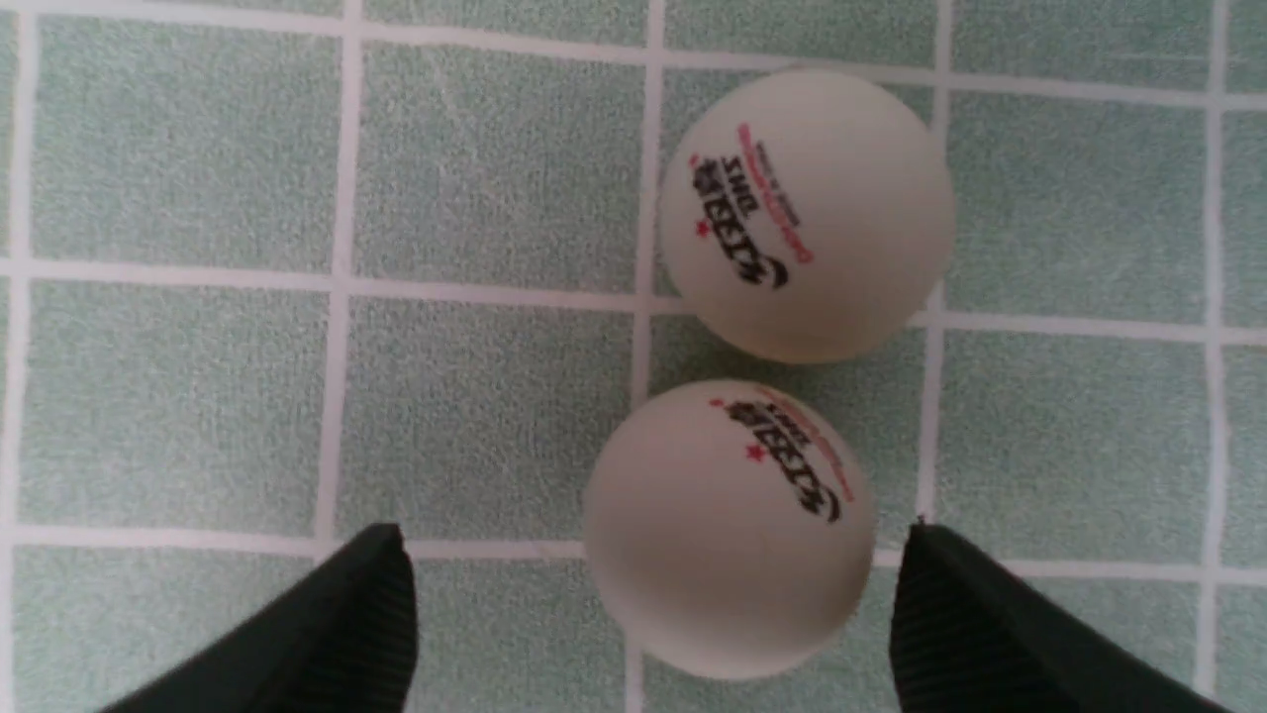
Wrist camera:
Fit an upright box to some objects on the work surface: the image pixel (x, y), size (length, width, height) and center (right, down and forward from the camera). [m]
1. white ping pong ball: [729, 528], [0.036, 0.035, 0.037], [0.011, 0.022, 0.125] m

